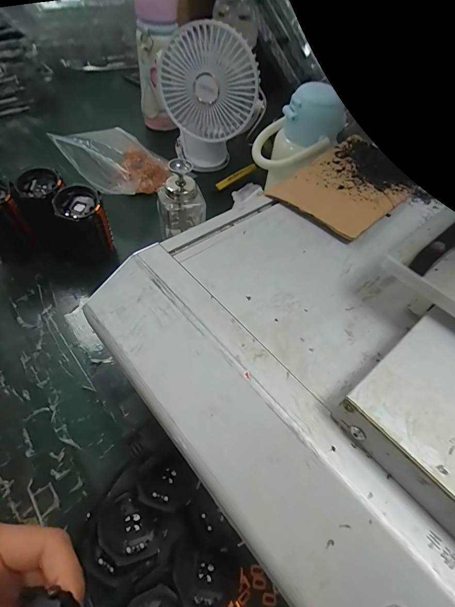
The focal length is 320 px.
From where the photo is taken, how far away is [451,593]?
13.3cm

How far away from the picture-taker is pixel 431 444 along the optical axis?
148 millimetres

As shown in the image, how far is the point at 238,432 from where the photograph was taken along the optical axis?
18.0 cm

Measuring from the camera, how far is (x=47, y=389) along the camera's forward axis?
1.054 ft

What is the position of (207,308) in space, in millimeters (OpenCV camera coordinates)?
(-13, 4, 213)

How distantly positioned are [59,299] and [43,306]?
19 mm

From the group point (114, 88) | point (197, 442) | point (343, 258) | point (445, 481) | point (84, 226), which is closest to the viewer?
point (445, 481)

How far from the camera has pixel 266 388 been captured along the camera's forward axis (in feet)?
0.60

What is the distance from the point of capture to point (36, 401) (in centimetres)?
31.2

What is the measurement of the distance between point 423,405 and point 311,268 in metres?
0.12

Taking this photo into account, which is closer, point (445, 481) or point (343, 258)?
point (445, 481)

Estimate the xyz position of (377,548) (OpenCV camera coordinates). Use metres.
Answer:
(0.067, 0.110, 0.145)

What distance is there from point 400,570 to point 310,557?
0.04 metres

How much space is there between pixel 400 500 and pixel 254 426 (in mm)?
76

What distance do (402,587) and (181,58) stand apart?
586 mm

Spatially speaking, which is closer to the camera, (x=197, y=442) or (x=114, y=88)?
(x=197, y=442)

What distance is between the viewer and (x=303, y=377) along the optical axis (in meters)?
0.19

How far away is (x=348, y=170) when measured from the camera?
0.33 meters

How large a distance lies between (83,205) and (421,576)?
0.41 m

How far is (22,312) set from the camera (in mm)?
371

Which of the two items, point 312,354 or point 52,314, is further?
point 52,314

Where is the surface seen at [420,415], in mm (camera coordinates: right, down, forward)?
(93, 54, 156)

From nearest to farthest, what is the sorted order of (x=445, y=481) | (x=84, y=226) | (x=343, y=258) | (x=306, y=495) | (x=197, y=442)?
(x=445, y=481), (x=306, y=495), (x=197, y=442), (x=343, y=258), (x=84, y=226)
